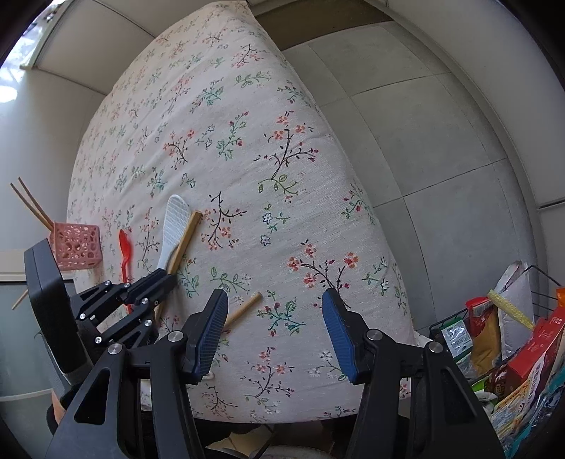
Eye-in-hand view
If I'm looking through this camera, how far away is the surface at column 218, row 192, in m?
0.202

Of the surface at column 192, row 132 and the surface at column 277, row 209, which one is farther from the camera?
surface at column 192, row 132

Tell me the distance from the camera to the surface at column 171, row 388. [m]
0.050

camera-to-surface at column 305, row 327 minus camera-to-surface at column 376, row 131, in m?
-0.268

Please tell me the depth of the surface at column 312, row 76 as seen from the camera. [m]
0.498

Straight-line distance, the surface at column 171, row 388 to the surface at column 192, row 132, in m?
0.249

